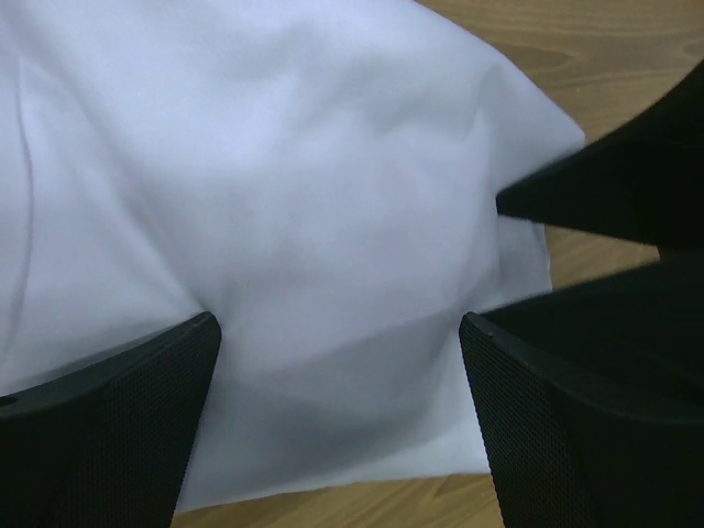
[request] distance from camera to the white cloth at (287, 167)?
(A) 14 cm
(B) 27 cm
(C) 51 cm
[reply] (A) 14 cm
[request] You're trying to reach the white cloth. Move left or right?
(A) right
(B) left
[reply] (B) left
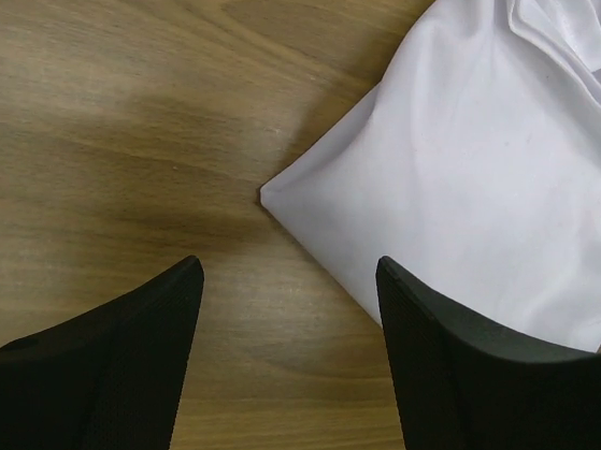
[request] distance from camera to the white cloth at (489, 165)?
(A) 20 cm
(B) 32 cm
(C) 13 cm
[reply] (A) 20 cm
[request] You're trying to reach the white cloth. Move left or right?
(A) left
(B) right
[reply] (B) right
